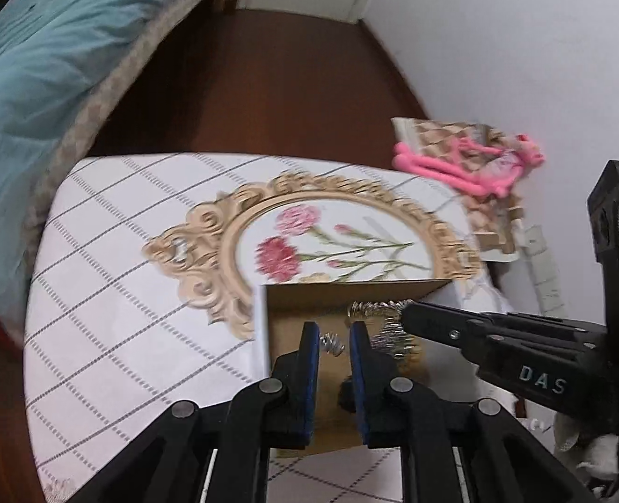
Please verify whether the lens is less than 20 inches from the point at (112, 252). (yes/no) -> Yes
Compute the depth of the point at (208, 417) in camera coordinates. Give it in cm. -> 7.1 centimetres
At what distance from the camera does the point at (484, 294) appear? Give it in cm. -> 32.9 centimetres
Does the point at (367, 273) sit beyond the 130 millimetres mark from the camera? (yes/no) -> Yes
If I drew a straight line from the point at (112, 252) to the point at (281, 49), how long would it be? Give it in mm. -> 1516 millimetres
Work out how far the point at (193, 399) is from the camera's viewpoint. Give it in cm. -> 21.0 centimetres
